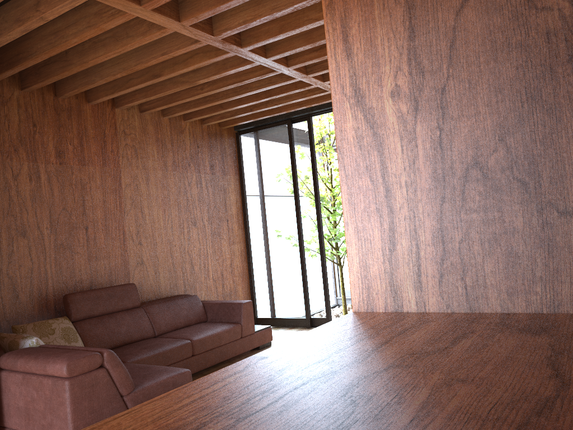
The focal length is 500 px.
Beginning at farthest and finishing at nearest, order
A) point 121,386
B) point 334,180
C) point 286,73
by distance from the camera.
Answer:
point 334,180, point 286,73, point 121,386

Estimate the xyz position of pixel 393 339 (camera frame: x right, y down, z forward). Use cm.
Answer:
(12, 15, 61)

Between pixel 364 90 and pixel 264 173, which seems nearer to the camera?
pixel 364 90

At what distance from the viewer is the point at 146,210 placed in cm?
459

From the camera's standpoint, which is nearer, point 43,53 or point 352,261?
point 352,261

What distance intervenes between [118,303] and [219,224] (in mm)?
1699

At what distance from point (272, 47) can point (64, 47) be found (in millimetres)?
1340

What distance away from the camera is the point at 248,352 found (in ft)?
14.8

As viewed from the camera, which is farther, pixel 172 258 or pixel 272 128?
pixel 272 128

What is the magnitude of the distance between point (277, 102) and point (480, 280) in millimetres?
4296

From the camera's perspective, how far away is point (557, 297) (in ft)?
2.20

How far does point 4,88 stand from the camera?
3596mm

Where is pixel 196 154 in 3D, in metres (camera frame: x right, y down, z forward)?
(-1.04, -0.66, 5.22)

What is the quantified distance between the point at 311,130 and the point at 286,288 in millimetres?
1749

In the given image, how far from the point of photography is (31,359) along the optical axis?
2470mm

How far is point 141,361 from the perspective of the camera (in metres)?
3.41

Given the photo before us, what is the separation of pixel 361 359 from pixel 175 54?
3.12 m

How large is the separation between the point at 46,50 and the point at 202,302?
2552mm

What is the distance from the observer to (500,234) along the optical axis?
0.71 m

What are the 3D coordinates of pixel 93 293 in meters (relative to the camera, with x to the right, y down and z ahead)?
(-1.54, 0.58, 3.80)

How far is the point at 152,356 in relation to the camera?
349 centimetres

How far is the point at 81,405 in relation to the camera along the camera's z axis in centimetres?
236

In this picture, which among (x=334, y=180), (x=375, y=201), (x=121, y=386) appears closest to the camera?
(x=375, y=201)
